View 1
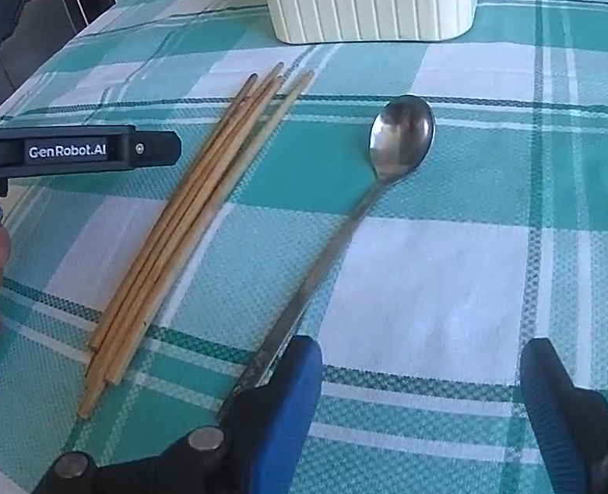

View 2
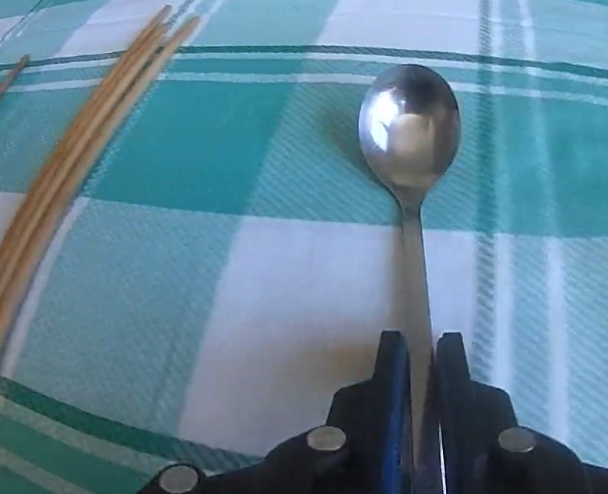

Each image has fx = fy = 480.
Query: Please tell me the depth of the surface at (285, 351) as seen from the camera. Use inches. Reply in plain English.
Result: Measured from the camera, the surface at (285, 351) is 5.2 inches away.
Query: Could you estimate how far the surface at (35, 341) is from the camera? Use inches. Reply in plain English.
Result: The surface at (35, 341) has a depth from the camera of 5.7 inches.
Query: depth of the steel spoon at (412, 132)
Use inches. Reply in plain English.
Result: The steel spoon at (412, 132) appears at a camera distance of 6.2 inches.
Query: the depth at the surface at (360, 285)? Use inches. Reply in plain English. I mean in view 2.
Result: From the lens, the surface at (360, 285) is about 5.5 inches away.
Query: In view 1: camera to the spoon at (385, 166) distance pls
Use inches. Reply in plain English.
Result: Relative to the camera, the spoon at (385, 166) sits at a depth of 9.1 inches.
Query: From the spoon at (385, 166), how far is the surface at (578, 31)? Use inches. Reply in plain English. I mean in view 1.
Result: A straight line from the spoon at (385, 166) to the surface at (578, 31) would be 8.1 inches long.
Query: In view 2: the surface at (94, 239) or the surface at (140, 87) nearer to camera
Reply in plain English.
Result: Looking at the surface at (94, 239) and the surface at (140, 87), the camera sits closer to the surface at (94, 239).
